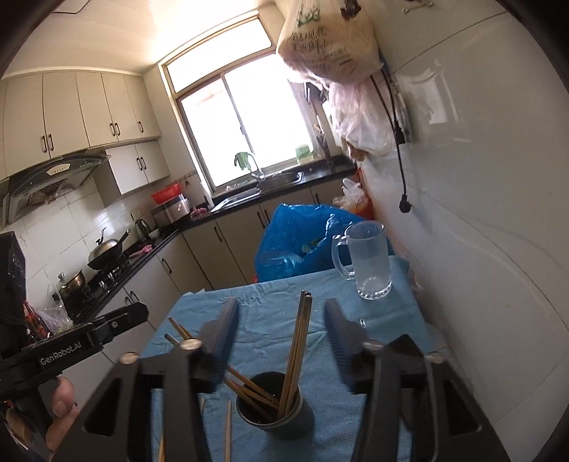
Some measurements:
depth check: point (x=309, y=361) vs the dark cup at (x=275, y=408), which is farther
Point (x=309, y=361)
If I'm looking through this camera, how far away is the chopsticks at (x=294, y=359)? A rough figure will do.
22 centimeters
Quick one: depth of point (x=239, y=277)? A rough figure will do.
184 centimeters
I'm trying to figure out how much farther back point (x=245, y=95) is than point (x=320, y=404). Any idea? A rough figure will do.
142 centimeters
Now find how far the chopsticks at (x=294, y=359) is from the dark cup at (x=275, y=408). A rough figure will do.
10 centimeters
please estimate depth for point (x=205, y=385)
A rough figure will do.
6 centimeters
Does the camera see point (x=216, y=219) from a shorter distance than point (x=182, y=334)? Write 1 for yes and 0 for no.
0
